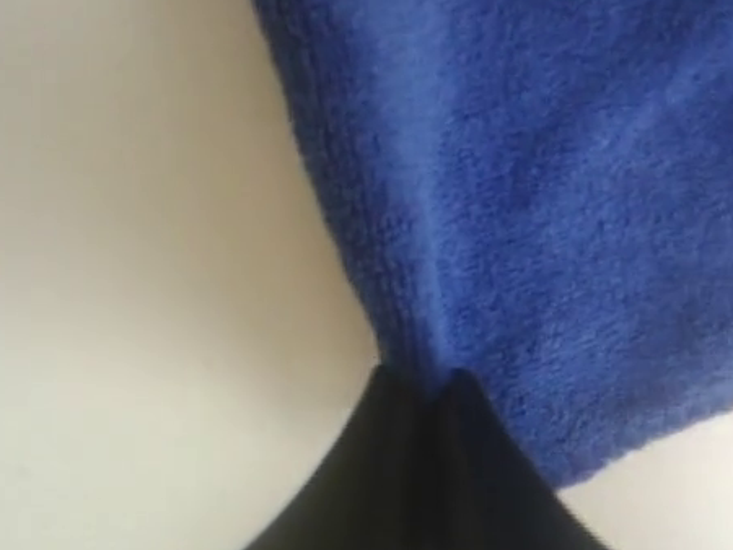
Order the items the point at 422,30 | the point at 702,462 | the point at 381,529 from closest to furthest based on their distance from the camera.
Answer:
1. the point at 381,529
2. the point at 422,30
3. the point at 702,462

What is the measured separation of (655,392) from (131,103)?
0.096m

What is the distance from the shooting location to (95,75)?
12.0 cm

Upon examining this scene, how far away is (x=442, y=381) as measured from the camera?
11.1cm

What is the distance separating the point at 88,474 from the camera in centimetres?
14.1

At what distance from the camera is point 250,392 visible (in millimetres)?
138

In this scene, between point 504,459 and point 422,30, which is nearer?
point 504,459

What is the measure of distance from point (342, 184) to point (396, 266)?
0.015 meters

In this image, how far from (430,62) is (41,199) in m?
0.062

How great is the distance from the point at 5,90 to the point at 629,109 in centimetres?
9.3

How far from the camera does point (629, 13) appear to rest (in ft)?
0.378

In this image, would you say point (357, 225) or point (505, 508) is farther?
point (357, 225)

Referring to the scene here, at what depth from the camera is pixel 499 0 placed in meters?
0.115

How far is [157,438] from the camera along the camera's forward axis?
0.458ft

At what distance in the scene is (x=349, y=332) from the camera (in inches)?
5.38

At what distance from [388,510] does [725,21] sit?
3.45 inches

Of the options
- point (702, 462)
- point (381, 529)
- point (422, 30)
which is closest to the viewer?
point (381, 529)

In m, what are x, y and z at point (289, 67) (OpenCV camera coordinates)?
(-0.011, -0.031, 0.118)

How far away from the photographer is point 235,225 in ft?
0.423

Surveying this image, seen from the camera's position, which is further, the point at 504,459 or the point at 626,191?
the point at 626,191

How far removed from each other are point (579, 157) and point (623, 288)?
0.023 meters

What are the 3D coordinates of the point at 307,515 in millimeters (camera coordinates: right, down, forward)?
(-6, 23, 80)

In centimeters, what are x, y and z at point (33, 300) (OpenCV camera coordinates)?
(-5.2, 0.4, 13.0)
